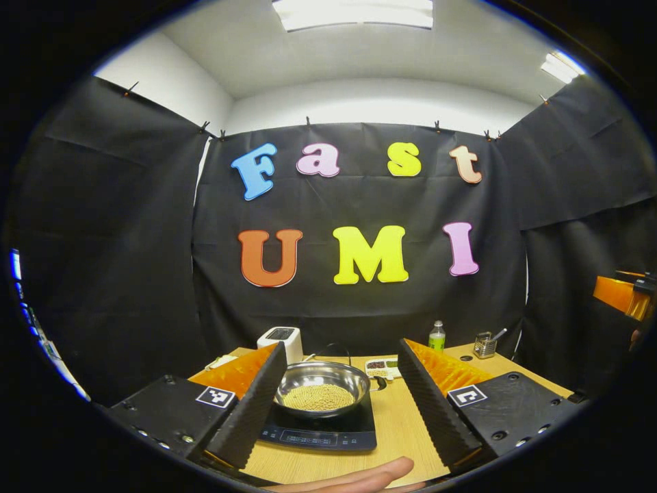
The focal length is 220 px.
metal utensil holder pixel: (484, 347)
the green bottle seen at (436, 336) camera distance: 62.4 cm
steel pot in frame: yes
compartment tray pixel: (383, 367)
